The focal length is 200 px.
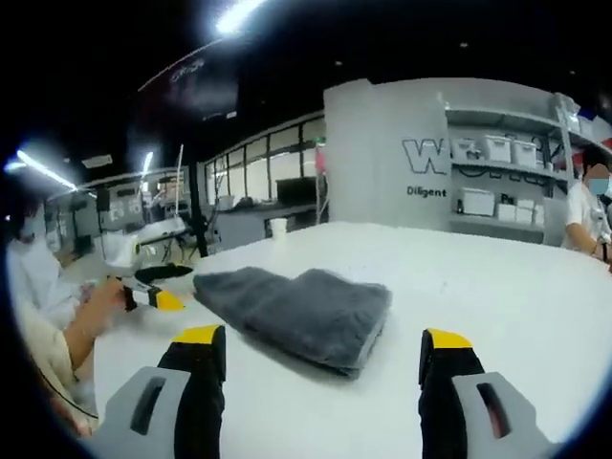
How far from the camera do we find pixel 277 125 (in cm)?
386.7

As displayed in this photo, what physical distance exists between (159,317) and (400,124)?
2915 millimetres

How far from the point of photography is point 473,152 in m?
1.371

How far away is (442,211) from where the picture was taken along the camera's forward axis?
7.166 feet

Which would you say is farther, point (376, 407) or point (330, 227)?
point (330, 227)

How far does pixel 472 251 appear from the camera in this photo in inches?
21.58

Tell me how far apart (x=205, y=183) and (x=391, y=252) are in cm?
722.2

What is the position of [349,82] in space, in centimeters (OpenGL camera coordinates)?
(48.6, 231.9, -231.5)

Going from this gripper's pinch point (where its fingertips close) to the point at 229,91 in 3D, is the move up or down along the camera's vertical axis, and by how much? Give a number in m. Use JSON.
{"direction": "up", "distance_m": 0.482}

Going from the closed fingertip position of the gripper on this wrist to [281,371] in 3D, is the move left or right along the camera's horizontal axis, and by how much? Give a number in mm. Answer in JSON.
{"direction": "left", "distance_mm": 53}

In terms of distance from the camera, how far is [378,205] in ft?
8.721

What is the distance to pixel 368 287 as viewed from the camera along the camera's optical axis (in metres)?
0.294

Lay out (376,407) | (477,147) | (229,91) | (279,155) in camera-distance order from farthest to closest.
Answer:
(279,155) > (477,147) > (229,91) > (376,407)

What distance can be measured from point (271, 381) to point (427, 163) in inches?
105.66

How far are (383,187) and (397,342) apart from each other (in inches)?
102.16

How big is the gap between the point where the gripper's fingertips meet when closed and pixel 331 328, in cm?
10.2

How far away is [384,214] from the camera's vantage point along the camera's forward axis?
2.643m

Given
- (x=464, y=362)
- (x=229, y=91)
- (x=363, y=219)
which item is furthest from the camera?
(x=363, y=219)

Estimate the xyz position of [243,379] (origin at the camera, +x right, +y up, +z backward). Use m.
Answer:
(-0.086, -0.165, -0.185)

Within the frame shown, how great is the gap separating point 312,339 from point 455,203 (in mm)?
2559

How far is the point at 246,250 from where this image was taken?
0.721 m

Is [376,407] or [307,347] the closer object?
[376,407]

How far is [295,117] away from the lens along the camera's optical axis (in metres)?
3.481

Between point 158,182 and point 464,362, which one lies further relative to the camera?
point 158,182

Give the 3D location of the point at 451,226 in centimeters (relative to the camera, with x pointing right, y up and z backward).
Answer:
(161.2, 15.4, -202.9)

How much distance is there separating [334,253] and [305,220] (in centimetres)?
237.2

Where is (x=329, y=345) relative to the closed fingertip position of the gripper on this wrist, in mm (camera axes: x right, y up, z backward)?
(2, -55, -62)
